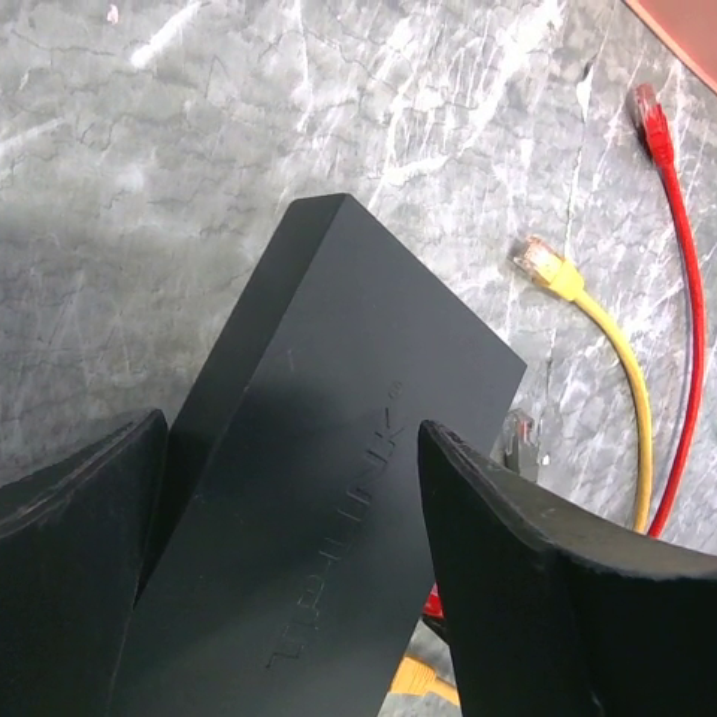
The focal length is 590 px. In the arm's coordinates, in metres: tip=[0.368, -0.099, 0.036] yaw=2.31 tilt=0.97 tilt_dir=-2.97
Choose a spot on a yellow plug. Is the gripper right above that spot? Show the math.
Yellow plug: pixel (416, 678)
Where the gripper would land: (289, 431)
Offset right in the image ≈ 0.067 m
Offset up in the image ≈ -0.104 m
Image right, in the arm's axes = (cos(yaw), sin(yaw)) = (cos(2.31), sin(2.31)) = (-0.674, 0.739)
Image up, in the arm's axes = (-sin(yaw), cos(yaw)) = (-0.739, -0.674)
Move = offset right * image right + offset up * image up = 0.067 * (-0.674, 0.739) + (-0.104) * (-0.739, -0.674) = (0.032, 0.120) m
Target = tip + move = (0.368, -0.099) + (0.032, 0.120) = (0.400, 0.021) m
Length of the move = sqrt(0.032^2 + 0.120^2) = 0.124 m
Lined up (within 0.02 m)? 0.124 >= 0.02, so no
